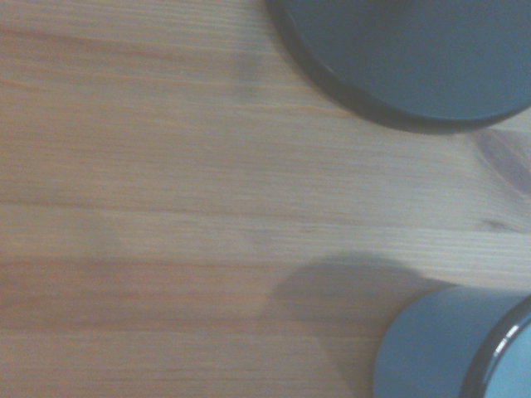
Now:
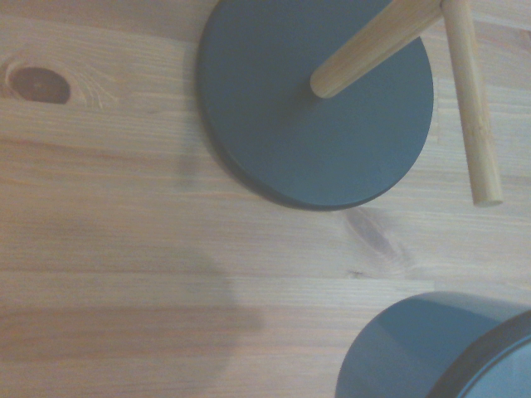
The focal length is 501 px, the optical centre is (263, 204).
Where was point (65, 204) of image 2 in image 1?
[84, 116]
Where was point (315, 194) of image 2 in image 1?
[433, 103]
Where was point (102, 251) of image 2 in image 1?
[132, 182]
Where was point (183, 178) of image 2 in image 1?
[243, 85]
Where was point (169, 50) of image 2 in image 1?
out of view
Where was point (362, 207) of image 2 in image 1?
[498, 130]
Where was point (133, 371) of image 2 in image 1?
[174, 352]
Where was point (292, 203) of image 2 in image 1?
[398, 118]
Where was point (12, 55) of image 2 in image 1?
out of view
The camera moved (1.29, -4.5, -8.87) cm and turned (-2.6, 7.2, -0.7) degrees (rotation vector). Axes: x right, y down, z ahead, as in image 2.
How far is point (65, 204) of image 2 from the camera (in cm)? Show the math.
Match in image 1: (84, 116)
Lens distortion: small
With the camera's turn undone = (84, 116) rotated by (2.6, -7.2, 0.7) degrees = (8, 84)
Disparity in y = 84 - 204 = -120 px
Pixels from centre = 84 - 204 = -120 px
Depth = (focal length * move down - pixels from centre * move ahead) / disparity = (501 * (-4.5) - (-120) * (-8.87)) / (-120) = (-2254.5 - 1064.4) / (-120) = -3318.9 / (-120) = 27.7 cm
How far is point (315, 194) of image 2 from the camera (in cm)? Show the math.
Match in image 1: (433, 103)
Lens distortion: small
With the camera's turn undone = (433, 103) rotated by (2.6, -7.2, 0.7) degrees = (368, 85)
Disparity in y = 85 - 194 = -109 px
Pixels from centre = 85 - 204 = -119 px
Depth = (focal length * move down - pixels from centre * move ahead) / disparity = (501 * (-4.5) - (-119) * (-8.87)) / (-109) = (-2254.5 - 1055.53) / (-109) = -3310.03 / (-109) = 30.4 cm
